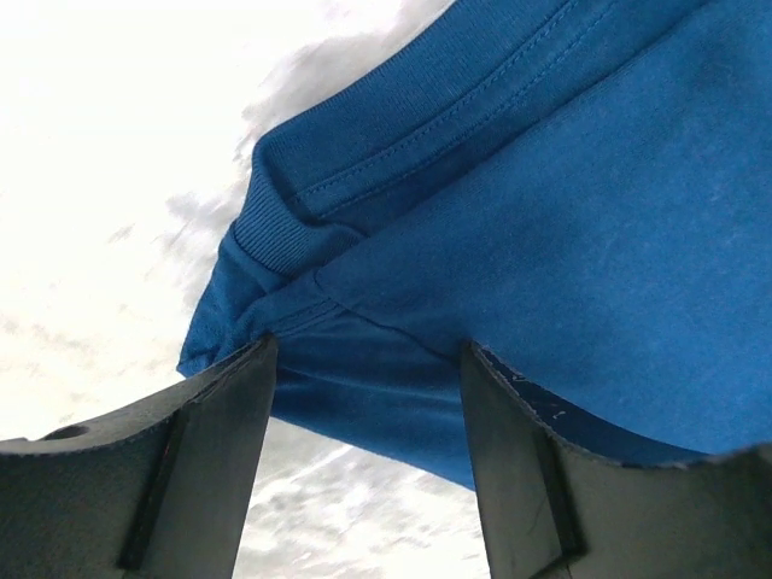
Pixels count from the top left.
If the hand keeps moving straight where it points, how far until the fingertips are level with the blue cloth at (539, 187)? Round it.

The fingertips would draw level with the blue cloth after a forward move of 1 inch.

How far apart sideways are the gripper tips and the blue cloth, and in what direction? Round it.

The horizontal offset in the image from the tool tip to the blue cloth is 2 inches to the right.

